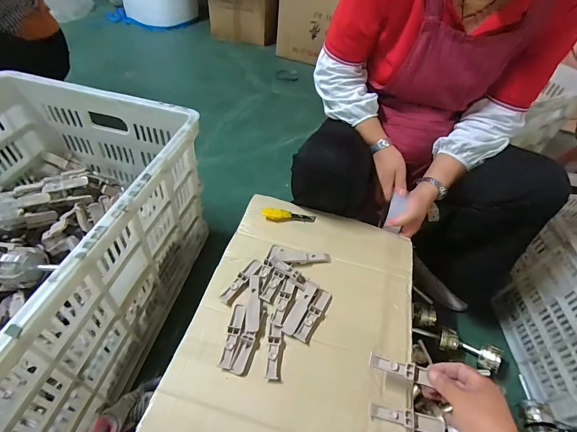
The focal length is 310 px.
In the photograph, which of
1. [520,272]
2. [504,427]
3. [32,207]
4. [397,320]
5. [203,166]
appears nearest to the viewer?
[504,427]

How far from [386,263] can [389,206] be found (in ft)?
0.480

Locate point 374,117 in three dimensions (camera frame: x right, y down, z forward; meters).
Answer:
(0.191, -0.219, 0.696)

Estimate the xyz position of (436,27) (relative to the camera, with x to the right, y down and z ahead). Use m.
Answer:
(0.268, -0.342, 0.564)

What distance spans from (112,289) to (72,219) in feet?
0.806

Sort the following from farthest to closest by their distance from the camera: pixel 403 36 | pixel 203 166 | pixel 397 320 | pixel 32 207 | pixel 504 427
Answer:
pixel 203 166 > pixel 32 207 > pixel 403 36 > pixel 397 320 > pixel 504 427

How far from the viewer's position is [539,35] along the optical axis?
0.568 m

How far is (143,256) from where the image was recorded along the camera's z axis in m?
0.601

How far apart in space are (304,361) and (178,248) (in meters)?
0.451

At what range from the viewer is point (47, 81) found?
671mm

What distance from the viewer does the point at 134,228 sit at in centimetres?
55.1

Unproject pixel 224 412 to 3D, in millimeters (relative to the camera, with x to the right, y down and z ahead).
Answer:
(-84, 258, 410)

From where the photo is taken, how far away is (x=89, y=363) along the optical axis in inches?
19.74

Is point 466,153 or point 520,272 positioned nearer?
point 466,153

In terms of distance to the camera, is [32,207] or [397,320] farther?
[32,207]

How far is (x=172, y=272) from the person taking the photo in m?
0.783

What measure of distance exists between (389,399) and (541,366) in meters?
0.522

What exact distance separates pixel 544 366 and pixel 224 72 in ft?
5.634

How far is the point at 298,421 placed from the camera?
0.407m

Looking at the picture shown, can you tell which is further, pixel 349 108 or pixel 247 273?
pixel 349 108

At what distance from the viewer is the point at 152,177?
549 millimetres

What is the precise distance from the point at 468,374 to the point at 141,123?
2.559ft

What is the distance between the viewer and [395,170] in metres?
0.669
